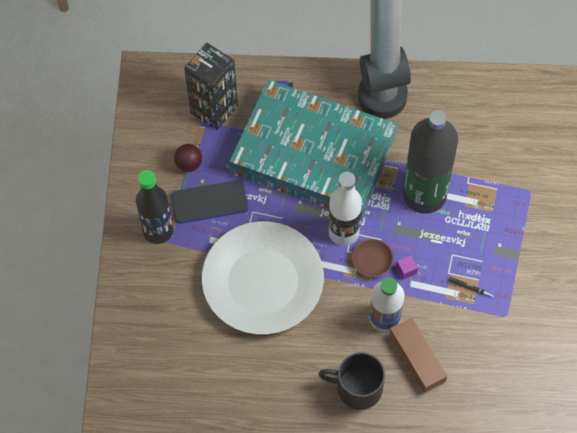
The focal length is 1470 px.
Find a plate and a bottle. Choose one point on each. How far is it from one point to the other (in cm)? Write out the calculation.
Plate: at (262, 278), depth ≈ 284.3 cm
Bottle: at (345, 211), depth ≈ 274.2 cm
Offset in the image plane ≈ 20.1 cm
Depth offset = 284.3 - 274.2 = 10.1 cm
Total distance = √(offset in the image plane² + depth offset²) = √(20.1² + 10.1²) = 22.5 cm
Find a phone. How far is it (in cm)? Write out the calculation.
Pixel: (209, 201)
Edges: (174, 208), (245, 195)
Size in the image = √((245 - 174)² + (208 - 195)²) = 72 px
Actual size ≈ 14.4 cm
Distance from the camera = focal length · actual size / size in the image = 1470 · 14.4 / 72 = 294.0 cm
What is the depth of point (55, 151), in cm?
398.5
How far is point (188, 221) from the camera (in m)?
2.896
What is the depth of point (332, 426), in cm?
272.2
